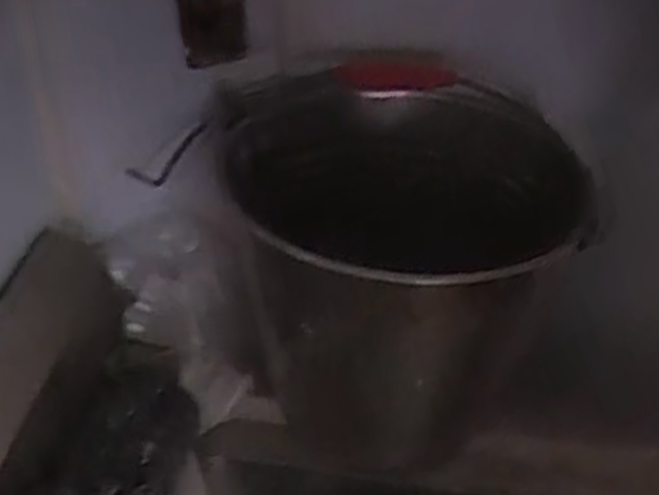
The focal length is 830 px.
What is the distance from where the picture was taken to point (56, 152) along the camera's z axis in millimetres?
561

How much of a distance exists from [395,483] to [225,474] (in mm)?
123

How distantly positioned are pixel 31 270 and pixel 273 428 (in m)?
0.200

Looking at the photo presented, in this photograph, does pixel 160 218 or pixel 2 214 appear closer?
pixel 2 214

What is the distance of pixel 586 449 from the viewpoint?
601mm

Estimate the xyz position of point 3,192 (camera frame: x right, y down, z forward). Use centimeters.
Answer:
(-20.4, -3.4, 52.2)

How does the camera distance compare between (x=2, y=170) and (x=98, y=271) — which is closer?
(x=2, y=170)

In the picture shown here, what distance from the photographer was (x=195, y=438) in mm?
579

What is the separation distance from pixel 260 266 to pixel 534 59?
0.882 ft

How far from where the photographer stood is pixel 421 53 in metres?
0.580

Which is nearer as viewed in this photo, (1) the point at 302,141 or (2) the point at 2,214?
(2) the point at 2,214

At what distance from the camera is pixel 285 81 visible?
602 millimetres

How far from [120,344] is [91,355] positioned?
33 mm

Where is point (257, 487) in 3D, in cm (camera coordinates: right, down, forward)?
(-5.1, 17.2, 59.9)

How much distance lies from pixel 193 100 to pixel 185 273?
0.131 m

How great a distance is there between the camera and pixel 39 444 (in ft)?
1.564

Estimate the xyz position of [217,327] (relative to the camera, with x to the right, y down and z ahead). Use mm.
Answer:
(-79, 56, 588)

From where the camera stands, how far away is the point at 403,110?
64.8 centimetres

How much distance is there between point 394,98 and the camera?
631 mm

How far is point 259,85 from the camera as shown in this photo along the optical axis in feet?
1.962

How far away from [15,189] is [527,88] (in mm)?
366
